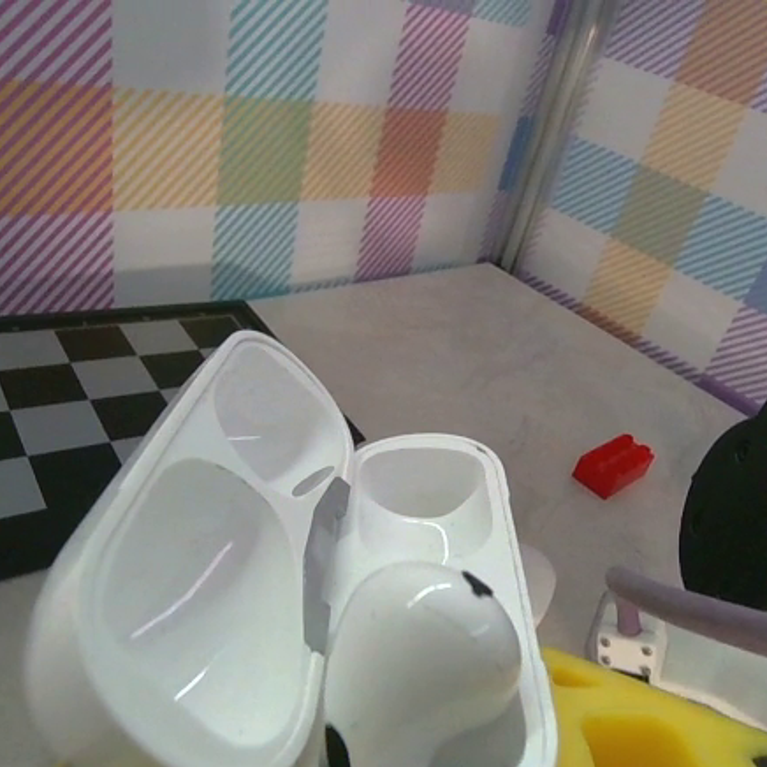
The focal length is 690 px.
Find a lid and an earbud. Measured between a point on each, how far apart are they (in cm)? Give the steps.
Lid: at (178, 632), depth ≈ 5.4 cm
Earbud: at (424, 650), depth ≈ 5.5 cm
Gap in the image plane ≈ 1.9 cm
Depth gap = 5.5 − 5.4 = 0.1 cm
Total distance = √(gap in the image plane² + depth gap²) = √(1.9² + 0.1²) = 1.9 cm
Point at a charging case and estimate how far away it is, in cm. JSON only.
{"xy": [197, 590], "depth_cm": 5.8}
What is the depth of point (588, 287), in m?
0.862
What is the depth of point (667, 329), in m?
0.807
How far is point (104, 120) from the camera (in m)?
0.478
